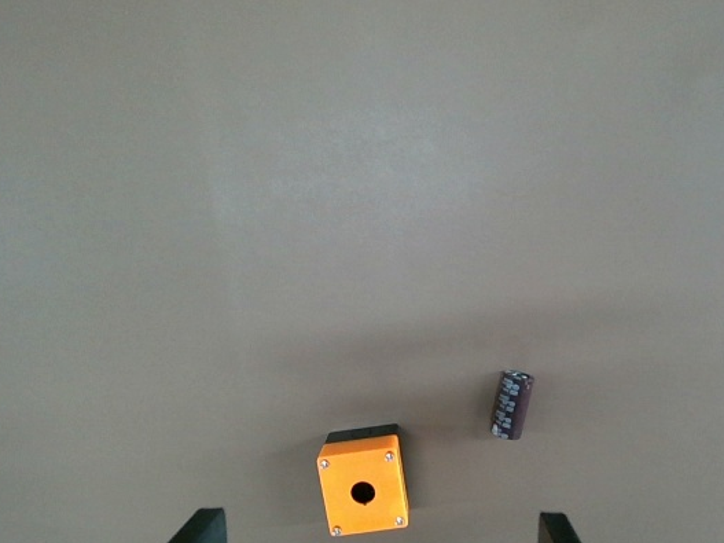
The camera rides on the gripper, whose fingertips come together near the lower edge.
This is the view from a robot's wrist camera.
Projected onto the approach axis, the distance from the fingertips to the small black cylinder near (x=514, y=402) comes to 33.7 centimetres.
The lateral shift required before the jaws line up with the small black cylinder near (x=514, y=402) is 10.1 centimetres right.
